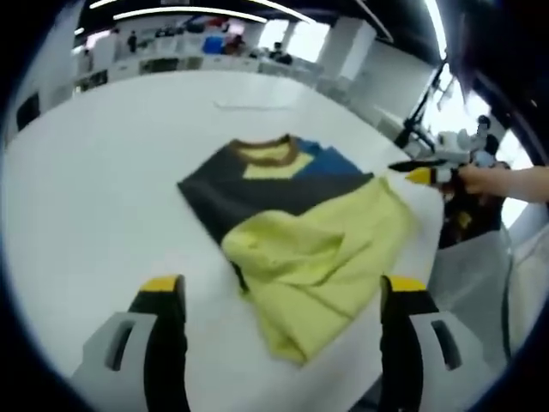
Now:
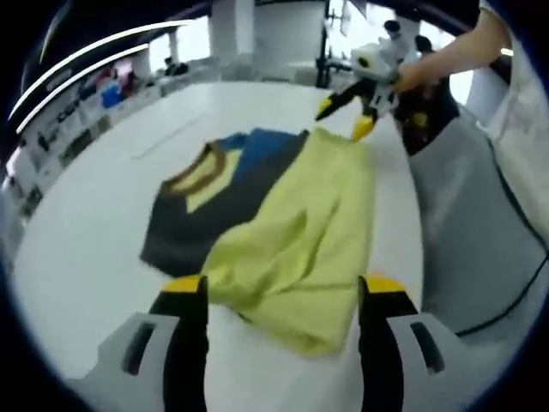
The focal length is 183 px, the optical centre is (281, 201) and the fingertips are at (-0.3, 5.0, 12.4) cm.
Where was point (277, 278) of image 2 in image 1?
[294, 272]
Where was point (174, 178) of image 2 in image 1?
[246, 144]
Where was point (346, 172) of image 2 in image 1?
[387, 225]
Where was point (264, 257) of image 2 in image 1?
[294, 249]
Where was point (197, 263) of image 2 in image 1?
[233, 220]
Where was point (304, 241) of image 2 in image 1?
[331, 257]
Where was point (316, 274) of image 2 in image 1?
[326, 289]
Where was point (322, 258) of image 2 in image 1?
[336, 279]
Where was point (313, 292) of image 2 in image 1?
[315, 302]
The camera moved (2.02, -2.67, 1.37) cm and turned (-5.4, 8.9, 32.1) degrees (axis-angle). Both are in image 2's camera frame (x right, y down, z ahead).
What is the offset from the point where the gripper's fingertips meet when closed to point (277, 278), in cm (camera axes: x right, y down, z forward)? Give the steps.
Match in image 1: (294, 272)
Lens distortion: too large to triangulate
Estimated depth: about 14.8 cm
Right of the camera: about -0.4 cm
Down from the camera: about 6.7 cm
Offset = (right, down, depth) - fingertips = (-0.4, 6.7, 14.8) - (-0.3, 5.0, 12.4) = (-0.1, 1.7, 2.4) cm
Between the fingers? no
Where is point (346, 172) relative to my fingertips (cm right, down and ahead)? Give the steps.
Match in image 1: (387, 225)
Lens distortion: too large to triangulate
Estimated depth: about 27.3 cm
Right of the camera: about 10.2 cm
Down from the camera: about -4.4 cm
Offset = (right, down, depth) - fingertips = (10.2, -4.4, 27.3) - (-0.3, 5.0, 12.4) = (10.5, -9.4, 14.9) cm
Between the fingers? no
